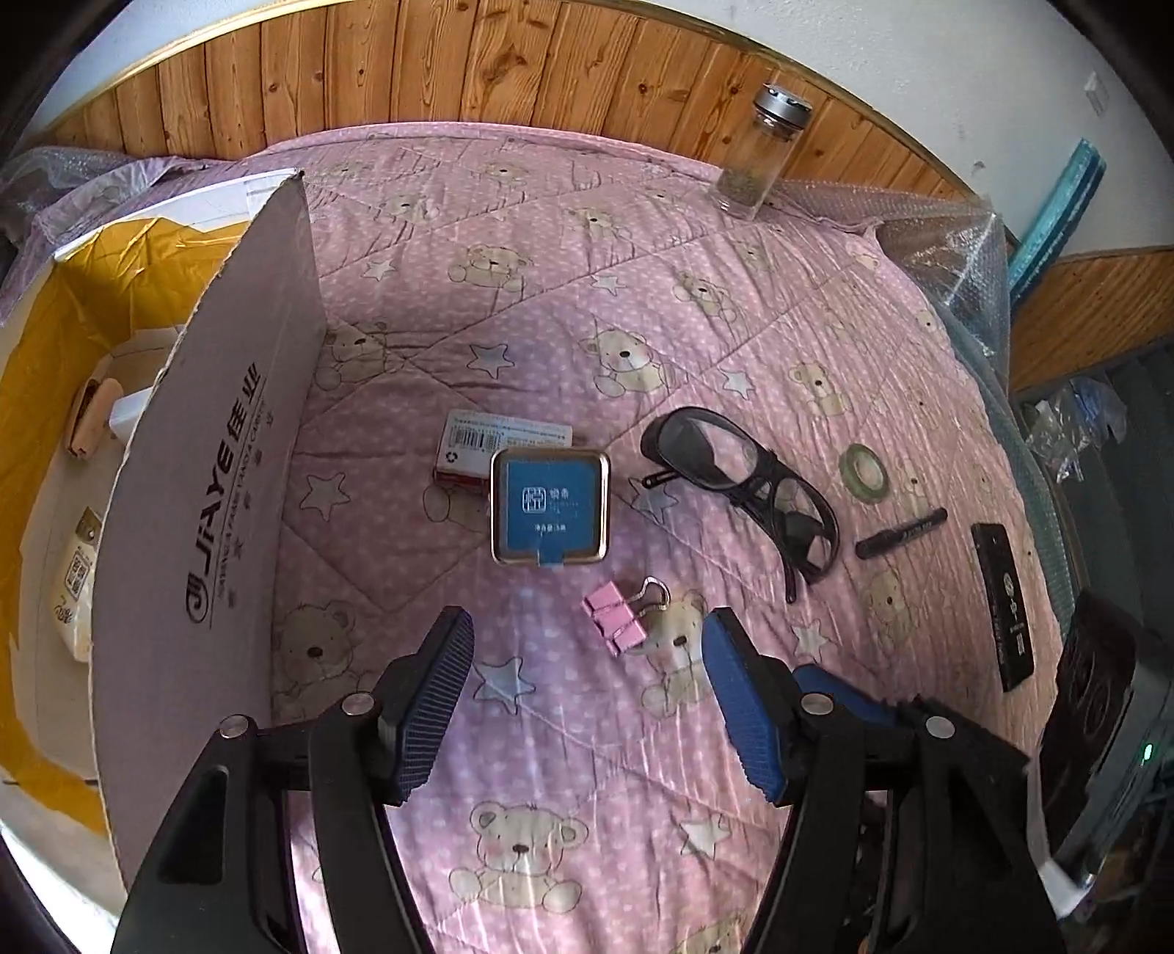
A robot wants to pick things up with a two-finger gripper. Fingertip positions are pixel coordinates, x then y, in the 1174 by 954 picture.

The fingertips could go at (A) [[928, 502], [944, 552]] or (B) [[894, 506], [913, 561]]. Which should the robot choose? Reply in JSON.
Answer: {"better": "B", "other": "slips"}

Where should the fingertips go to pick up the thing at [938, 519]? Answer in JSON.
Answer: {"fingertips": [[897, 511], [914, 553]]}

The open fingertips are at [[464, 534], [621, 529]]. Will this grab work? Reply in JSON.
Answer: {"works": true}

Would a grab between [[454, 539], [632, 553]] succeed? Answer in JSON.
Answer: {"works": true}

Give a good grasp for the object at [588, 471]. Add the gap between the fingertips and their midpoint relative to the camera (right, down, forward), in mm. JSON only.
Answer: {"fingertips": [[462, 526], [620, 521]], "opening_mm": 70, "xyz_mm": [-19, 11, 193]}

